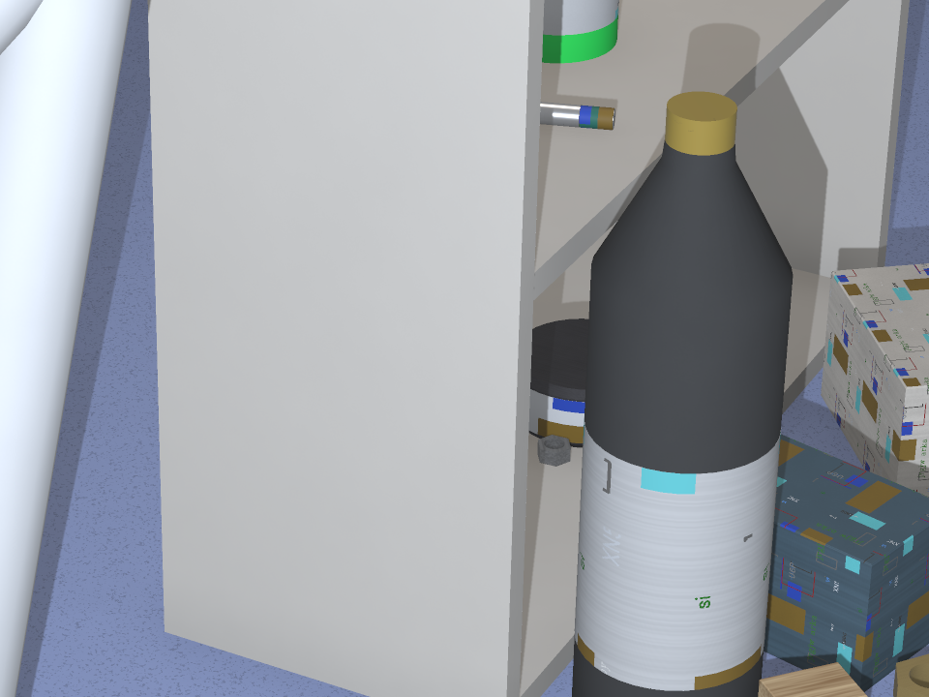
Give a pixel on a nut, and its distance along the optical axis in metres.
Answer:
(554, 450), 1.739 metres

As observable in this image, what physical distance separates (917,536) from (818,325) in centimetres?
31.6

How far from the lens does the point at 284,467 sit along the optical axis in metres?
1.545

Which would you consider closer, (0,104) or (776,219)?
(0,104)

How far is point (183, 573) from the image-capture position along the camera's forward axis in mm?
1603

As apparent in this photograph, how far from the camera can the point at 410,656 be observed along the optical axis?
1.560 metres

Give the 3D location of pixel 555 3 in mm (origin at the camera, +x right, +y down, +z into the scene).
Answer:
(44, -167, 1626)

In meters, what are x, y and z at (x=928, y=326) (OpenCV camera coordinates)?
(0.241, -0.011, 1.748)

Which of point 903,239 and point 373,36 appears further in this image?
point 903,239

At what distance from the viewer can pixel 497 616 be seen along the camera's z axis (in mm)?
1525

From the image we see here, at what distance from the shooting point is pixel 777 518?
5.210ft

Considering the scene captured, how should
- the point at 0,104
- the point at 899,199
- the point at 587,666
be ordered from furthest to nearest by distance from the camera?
the point at 899,199 > the point at 587,666 > the point at 0,104

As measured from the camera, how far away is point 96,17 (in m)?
1.088

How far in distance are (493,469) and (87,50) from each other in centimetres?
44.6

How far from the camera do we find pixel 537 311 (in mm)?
1888

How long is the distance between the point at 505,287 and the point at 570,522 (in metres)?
0.279

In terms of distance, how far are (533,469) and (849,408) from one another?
17.9cm

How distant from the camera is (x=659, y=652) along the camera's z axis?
1.513 metres
